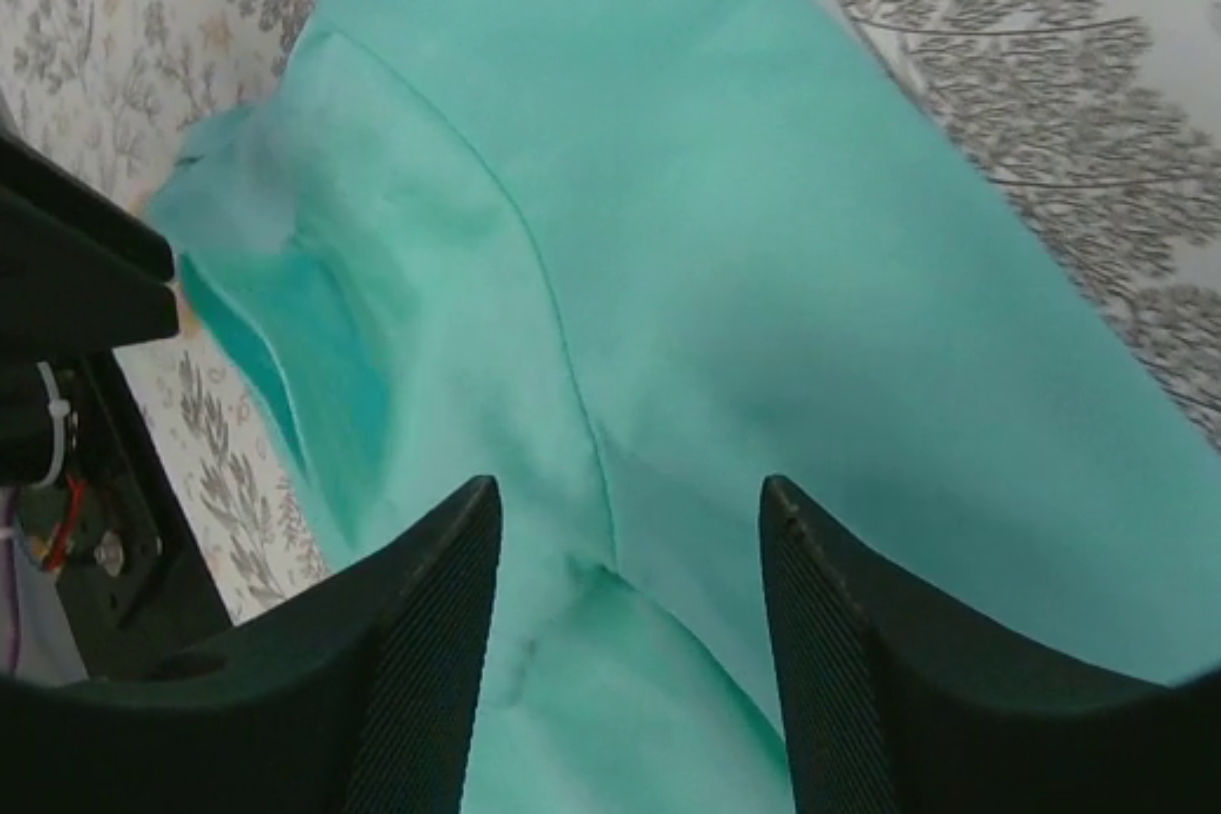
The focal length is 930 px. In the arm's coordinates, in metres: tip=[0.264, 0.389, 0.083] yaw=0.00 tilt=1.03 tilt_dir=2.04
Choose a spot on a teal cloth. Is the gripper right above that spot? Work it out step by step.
Teal cloth: at (575, 219)
Spot straight below the gripper: (789, 468)
Offset right in the picture ≈ -0.054 m
Offset up in the picture ≈ 0.056 m
Picture right, in the arm's axes = (cos(yaw), sin(yaw)) = (cos(0.00), sin(0.00)) = (1.000, 0.000)
Picture up, in the arm's axes = (-sin(yaw), cos(yaw)) = (0.000, 1.000)
Move = offset right × picture right + offset up × picture up = -0.054 × (1.000, 0.000) + 0.056 × (0.000, 1.000) = (-0.054, 0.056) m
Goal = tip + move = (0.264, 0.389) + (-0.054, 0.056) = (0.210, 0.445) m
Length of the move = √((-0.054)² + 0.056²) = 0.078 m
Lined up (within 0.02 m)? 0.078 ≥ 0.02, so no
